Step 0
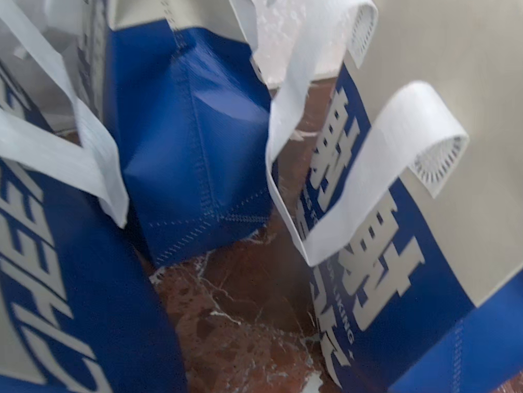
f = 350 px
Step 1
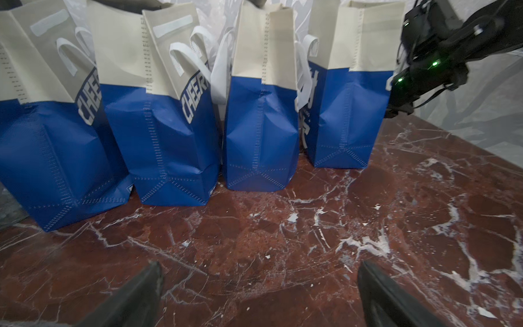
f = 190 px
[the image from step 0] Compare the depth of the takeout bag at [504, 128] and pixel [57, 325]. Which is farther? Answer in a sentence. Pixel [57, 325] is the farther one.
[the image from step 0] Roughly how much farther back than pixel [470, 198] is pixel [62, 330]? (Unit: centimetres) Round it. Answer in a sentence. It's 3cm deeper.
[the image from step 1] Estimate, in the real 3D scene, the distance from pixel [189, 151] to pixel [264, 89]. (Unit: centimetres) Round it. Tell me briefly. About 14cm apart.
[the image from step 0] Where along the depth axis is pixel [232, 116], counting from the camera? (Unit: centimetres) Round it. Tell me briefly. Approximately 27cm.
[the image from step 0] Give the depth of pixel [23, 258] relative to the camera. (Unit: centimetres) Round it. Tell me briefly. Maybe 15cm.
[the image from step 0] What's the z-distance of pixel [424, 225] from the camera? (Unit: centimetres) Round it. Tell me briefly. Maybe 13cm.
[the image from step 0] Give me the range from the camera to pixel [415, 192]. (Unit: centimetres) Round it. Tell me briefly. 14cm.
